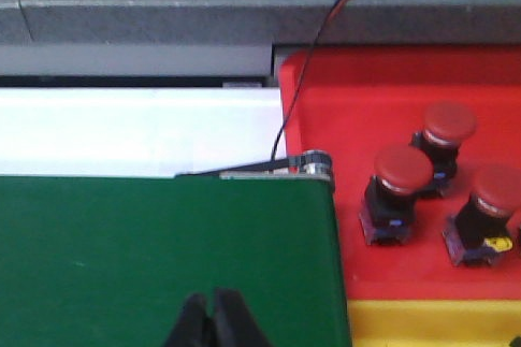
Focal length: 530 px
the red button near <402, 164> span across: 0.038m
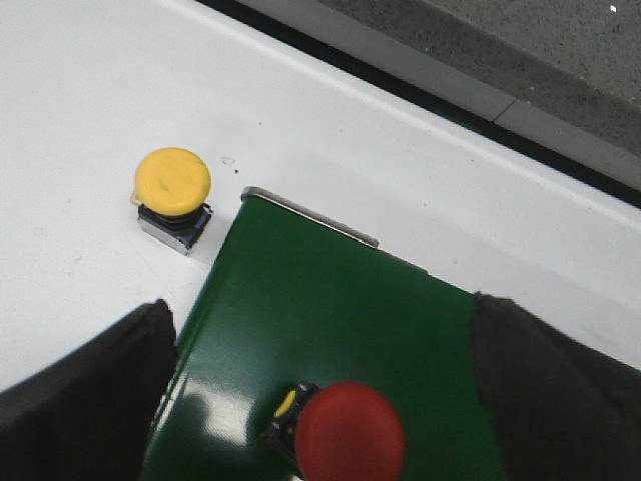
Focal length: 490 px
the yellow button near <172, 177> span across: 0.037m
